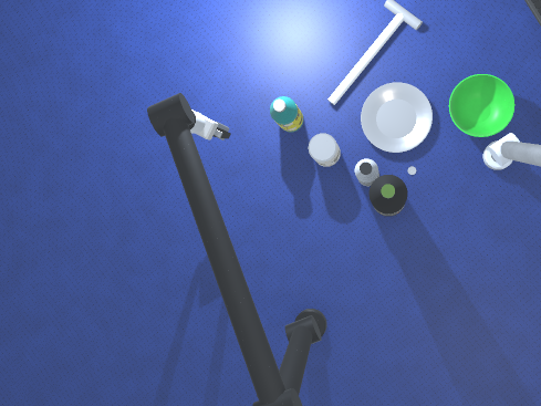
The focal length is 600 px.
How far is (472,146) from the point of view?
1565mm

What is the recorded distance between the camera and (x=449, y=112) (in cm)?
151.9

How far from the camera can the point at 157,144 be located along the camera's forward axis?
173.8 centimetres

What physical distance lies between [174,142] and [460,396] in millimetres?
987

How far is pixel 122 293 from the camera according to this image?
1732 mm

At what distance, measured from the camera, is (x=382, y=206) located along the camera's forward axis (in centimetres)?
135.3

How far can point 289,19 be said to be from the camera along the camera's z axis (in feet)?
5.52

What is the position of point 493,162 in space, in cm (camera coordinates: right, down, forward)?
(57.1, -10.5, 151.9)

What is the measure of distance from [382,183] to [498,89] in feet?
1.50

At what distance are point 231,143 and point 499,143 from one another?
0.71 meters

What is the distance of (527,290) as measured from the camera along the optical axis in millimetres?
1517

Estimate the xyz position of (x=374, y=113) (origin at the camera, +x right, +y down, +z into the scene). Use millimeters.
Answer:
(280, -241, 1614)

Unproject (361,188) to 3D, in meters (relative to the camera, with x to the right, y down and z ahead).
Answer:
(0.244, -0.039, 1.616)

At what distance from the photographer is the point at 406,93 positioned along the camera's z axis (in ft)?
5.24

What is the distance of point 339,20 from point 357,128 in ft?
1.00

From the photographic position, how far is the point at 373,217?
1.60 metres
